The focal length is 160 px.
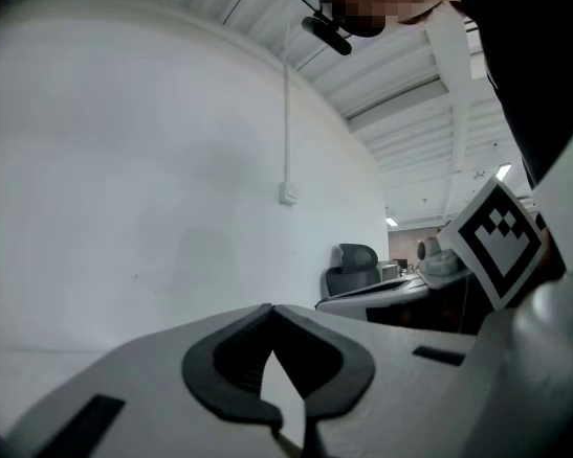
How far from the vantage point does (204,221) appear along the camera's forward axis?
1.513 ft

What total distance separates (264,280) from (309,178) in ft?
2.039

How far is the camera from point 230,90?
0.576 meters

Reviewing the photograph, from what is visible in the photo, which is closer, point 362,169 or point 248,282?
point 248,282

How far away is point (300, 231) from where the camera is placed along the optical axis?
775 mm

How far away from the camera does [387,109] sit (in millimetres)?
1354

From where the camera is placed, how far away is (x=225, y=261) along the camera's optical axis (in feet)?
1.623

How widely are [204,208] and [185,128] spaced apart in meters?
0.305

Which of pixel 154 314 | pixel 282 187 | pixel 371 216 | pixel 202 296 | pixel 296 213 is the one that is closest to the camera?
pixel 154 314

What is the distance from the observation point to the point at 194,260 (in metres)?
0.424

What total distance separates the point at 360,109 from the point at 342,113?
23.3 cm

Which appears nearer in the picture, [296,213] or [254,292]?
[254,292]

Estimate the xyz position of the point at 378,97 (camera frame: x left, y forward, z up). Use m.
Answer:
(-1.050, 1.328, 1.447)

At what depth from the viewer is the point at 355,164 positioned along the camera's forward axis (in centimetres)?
157.3

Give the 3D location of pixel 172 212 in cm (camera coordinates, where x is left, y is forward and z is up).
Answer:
(33.2, 39.3, 4.8)

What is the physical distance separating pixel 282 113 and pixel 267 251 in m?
0.802

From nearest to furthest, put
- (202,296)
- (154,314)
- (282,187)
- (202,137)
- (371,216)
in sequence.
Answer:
(154,314) < (202,296) < (202,137) < (282,187) < (371,216)

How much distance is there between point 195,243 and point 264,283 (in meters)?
0.303

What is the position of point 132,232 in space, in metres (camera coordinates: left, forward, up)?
(0.406, 0.310, -0.010)

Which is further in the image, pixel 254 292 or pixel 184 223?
pixel 254 292

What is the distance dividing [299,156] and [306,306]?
32.12 inches

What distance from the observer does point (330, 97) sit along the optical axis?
142.3 cm

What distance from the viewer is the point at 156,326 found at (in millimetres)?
313
